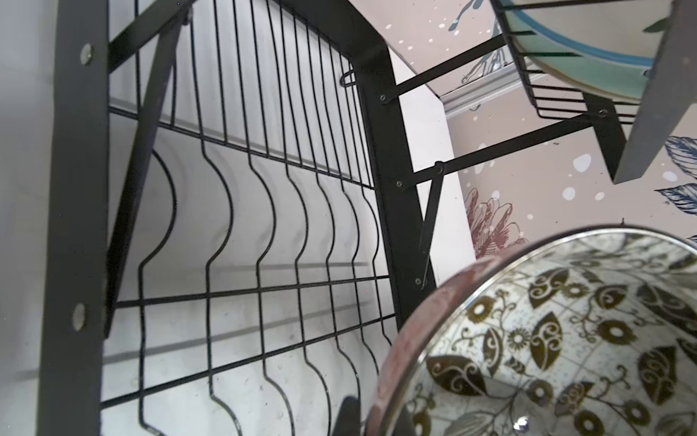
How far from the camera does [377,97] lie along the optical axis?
1.319 ft

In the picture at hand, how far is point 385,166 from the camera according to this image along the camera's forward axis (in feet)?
1.28

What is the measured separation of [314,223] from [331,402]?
0.13 metres

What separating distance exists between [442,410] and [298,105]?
0.26 m

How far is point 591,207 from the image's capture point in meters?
0.65

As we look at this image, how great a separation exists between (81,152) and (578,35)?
214 millimetres

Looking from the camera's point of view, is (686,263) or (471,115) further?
(471,115)

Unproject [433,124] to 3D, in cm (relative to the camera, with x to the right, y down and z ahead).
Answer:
(17.3, -17.8, 70.8)

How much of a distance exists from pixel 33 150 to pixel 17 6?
70mm

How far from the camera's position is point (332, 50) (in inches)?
15.50

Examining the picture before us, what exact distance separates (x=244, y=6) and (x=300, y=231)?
173 millimetres

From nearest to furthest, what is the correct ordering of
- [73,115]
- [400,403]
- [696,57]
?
[400,403] < [696,57] < [73,115]

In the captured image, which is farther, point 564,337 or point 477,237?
point 477,237

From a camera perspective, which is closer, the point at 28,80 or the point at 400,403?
the point at 400,403

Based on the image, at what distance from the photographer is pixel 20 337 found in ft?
0.51

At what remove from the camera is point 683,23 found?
0.08m

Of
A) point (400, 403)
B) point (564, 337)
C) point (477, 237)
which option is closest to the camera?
point (400, 403)

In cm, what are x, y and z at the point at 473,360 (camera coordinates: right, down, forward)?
(4.4, 4.6, 12.3)

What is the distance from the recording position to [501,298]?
118 millimetres

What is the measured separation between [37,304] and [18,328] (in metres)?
0.01

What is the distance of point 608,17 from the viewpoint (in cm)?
14.0

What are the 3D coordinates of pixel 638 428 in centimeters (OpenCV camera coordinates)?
(9.4, 6.4, 11.1)

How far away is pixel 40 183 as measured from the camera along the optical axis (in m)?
0.17
